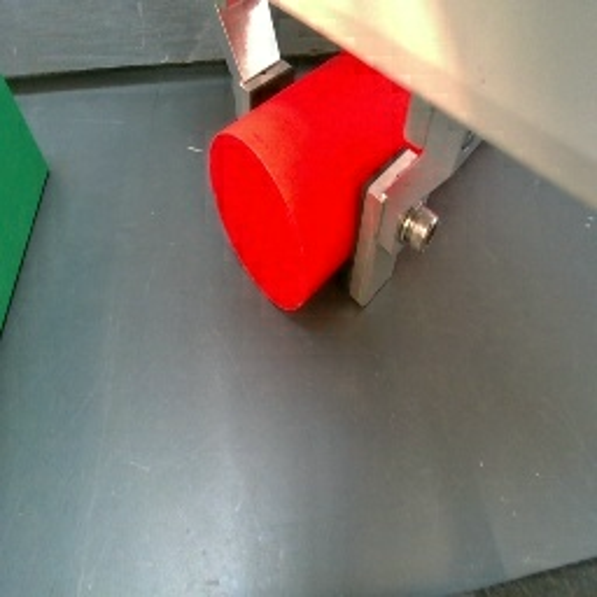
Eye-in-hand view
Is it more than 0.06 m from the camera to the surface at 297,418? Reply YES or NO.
YES.
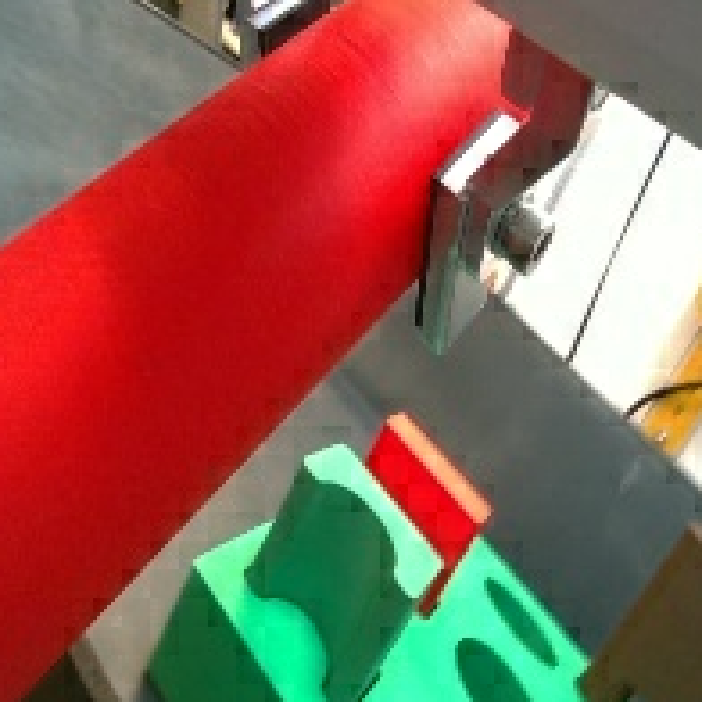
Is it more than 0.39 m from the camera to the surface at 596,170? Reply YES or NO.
YES.
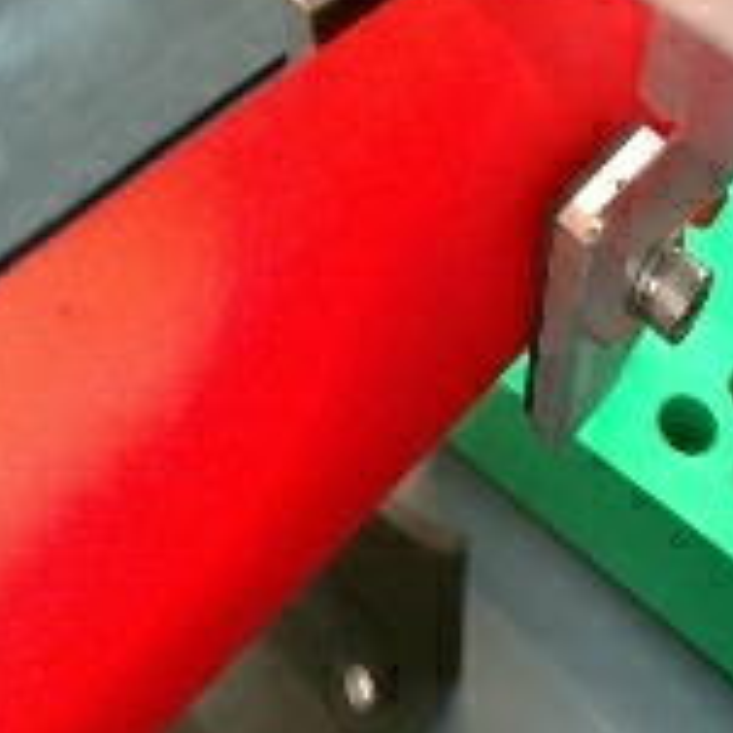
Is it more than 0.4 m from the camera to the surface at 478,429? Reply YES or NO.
NO.
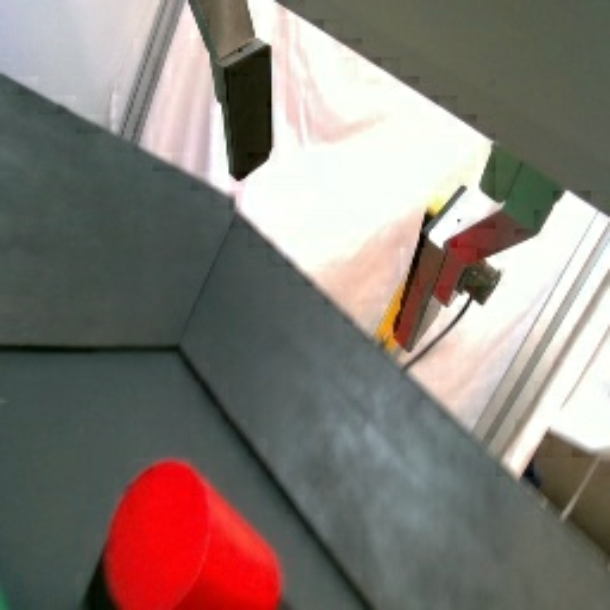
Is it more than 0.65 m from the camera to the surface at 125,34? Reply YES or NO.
YES.
